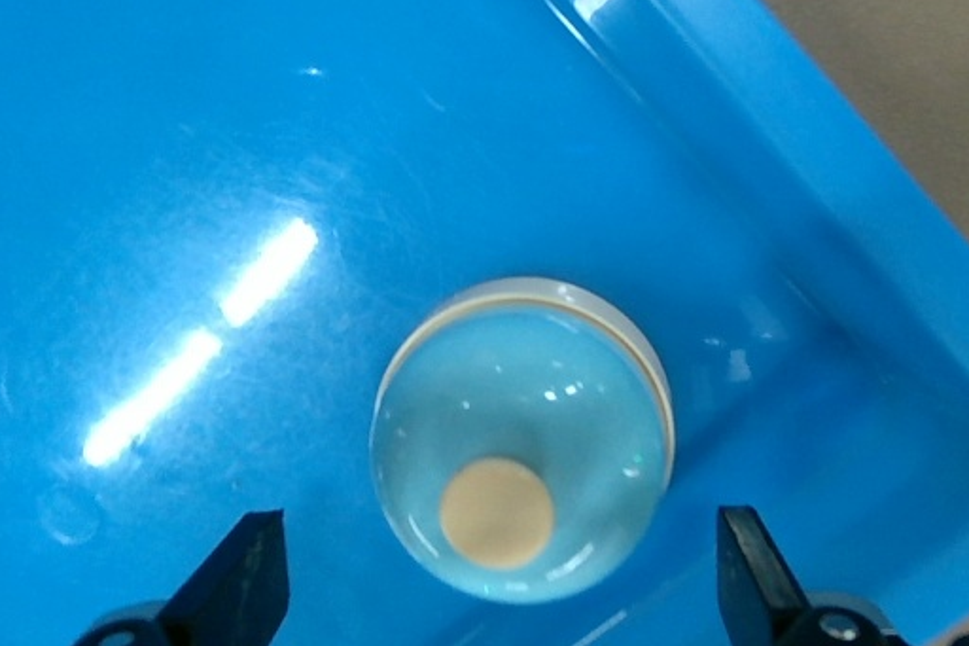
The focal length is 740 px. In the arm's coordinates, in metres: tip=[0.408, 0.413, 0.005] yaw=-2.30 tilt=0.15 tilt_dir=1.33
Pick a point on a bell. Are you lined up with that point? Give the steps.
Bell: at (523, 440)
Going straight down, the gripper lands at: (501, 521)
Error right in the picture ≈ 0.010 m
Error up in the picture ≈ 0.033 m
Picture right, in the arm's axes = (cos(yaw), sin(yaw)) = (cos(-2.30), sin(-2.30)) = (-0.666, -0.746)
Picture up, in the arm's axes = (-sin(yaw), cos(yaw)) = (0.746, -0.666)
Move = error right × picture right + error up × picture up = 0.010 × (-0.666, -0.746) + 0.033 × (0.746, -0.666) = (0.018, -0.029) m
New position = tip + move = (0.408, 0.413) + (0.018, -0.029) = (0.426, 0.384) m
Length of the move = √(0.018² + (-0.029)²) = 0.034 m
Lined up (within 0.02 m)? 0.034 ≥ 0.02, so no
